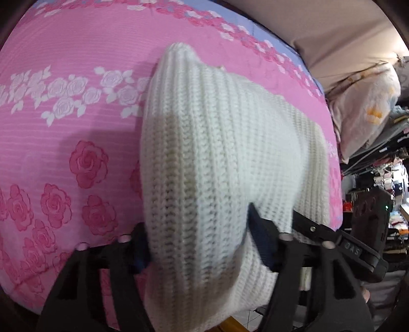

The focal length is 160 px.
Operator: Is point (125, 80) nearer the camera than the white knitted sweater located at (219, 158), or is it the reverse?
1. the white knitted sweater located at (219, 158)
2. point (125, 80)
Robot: 1.
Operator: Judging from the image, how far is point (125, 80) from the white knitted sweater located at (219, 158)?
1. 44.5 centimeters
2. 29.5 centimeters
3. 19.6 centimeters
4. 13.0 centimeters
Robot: 4.
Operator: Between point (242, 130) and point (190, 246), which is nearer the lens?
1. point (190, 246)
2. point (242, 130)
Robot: 1.
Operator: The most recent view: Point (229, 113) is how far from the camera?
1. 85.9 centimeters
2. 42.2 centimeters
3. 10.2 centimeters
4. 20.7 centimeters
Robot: 3.
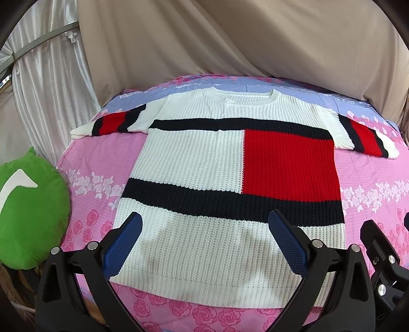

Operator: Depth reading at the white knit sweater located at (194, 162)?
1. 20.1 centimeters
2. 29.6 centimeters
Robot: 2.
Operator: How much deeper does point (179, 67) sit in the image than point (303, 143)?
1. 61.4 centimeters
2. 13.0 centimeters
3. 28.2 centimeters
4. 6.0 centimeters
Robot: 3.
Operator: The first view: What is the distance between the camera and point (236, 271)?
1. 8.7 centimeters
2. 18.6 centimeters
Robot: 1.
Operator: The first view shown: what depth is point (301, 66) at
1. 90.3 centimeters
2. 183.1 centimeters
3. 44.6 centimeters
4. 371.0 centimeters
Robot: 3.
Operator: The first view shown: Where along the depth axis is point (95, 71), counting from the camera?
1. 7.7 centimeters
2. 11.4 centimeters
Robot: 2.
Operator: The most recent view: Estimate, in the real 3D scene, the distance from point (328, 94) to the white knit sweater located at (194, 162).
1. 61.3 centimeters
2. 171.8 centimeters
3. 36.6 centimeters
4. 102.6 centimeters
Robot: 1.
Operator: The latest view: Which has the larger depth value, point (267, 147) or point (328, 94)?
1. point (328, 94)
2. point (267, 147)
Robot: 1.
